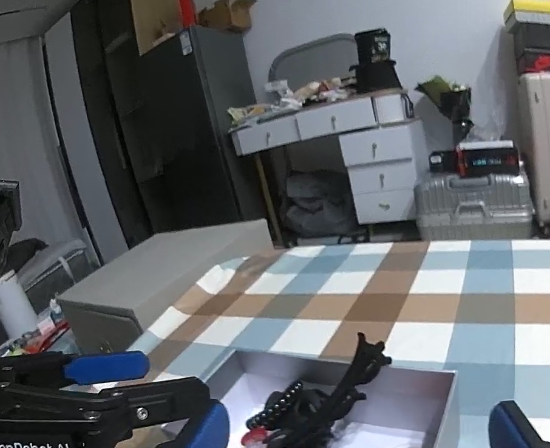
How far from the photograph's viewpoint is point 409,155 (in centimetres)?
161.7

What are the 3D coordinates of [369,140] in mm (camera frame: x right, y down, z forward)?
(420, -400, 1684)

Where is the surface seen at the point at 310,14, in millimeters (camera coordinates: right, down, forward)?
(138, -1295, 2049)

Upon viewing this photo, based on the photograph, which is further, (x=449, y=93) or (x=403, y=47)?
(x=403, y=47)

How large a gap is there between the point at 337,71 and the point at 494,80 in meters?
0.869

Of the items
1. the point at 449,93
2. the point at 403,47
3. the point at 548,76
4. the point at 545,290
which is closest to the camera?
the point at 545,290

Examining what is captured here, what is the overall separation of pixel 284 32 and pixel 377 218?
52.82 inches

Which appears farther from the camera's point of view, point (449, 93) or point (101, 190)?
point (101, 190)

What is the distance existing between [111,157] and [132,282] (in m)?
2.371

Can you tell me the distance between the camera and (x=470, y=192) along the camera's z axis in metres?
1.294

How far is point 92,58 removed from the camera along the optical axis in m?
2.487

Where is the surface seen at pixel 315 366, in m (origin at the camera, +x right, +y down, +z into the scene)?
(0.027, 0.101, 0.252)

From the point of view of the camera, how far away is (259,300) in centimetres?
52.6

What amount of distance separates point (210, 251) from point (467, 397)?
523 mm

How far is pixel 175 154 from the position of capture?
2299mm

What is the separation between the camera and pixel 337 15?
1969 mm

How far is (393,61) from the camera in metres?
1.613

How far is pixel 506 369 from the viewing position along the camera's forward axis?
248mm

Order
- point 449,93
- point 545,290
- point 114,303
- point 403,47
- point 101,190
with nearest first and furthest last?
point 545,290 → point 114,303 → point 449,93 → point 403,47 → point 101,190

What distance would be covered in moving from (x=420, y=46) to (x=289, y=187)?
42.90 inches

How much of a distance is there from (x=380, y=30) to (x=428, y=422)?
67.52 inches

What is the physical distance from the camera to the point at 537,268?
38.0 cm

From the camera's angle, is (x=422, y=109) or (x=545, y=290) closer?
(x=545, y=290)
